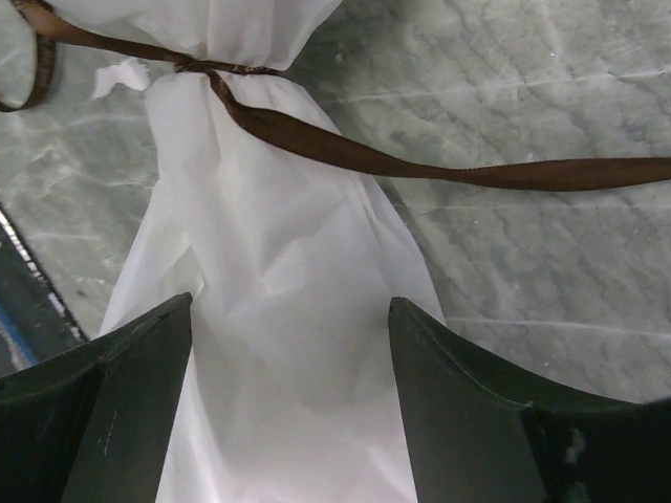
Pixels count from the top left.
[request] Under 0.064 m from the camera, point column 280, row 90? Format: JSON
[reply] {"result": false}
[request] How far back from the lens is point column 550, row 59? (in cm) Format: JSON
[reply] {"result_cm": 12.2}
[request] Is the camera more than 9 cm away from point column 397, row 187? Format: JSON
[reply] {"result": true}
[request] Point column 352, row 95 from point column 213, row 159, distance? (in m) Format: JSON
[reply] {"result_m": 0.051}
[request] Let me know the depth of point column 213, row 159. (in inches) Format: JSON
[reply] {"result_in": 4.8}
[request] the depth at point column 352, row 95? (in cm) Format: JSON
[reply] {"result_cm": 14.4}
